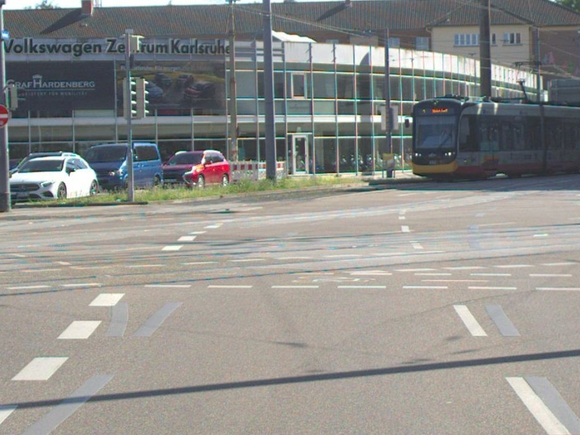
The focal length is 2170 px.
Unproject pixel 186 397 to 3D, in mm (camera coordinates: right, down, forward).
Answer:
(-652, 1133, 13766)

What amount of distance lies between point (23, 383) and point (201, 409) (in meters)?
2.03

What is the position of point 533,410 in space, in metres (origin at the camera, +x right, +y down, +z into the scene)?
(1.48, 1.17, 13.25)

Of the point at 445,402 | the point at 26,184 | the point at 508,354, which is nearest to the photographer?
the point at 445,402

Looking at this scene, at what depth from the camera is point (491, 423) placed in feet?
41.5

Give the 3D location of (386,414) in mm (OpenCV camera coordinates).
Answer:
(584, 1178, 13100)

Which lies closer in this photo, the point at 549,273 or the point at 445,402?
the point at 445,402

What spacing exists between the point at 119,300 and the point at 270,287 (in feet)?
7.59

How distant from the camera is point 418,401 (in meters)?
13.8

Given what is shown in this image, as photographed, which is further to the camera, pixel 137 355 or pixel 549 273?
pixel 549 273

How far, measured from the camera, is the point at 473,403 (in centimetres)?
1366

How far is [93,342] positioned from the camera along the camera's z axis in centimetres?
1772

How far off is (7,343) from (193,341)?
1.50 m

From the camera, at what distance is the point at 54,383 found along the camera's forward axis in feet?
48.6

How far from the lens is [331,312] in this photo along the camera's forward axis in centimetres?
2002

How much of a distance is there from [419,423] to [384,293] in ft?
31.6

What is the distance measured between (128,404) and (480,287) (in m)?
9.89

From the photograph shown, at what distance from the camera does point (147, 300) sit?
21.4m

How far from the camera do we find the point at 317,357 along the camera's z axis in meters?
16.4

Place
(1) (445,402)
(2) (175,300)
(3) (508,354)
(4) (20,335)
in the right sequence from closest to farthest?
(1) (445,402) → (3) (508,354) → (4) (20,335) → (2) (175,300)

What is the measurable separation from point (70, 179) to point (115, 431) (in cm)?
5150

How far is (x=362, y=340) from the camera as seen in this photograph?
1773 cm

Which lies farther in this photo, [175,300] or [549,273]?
[549,273]
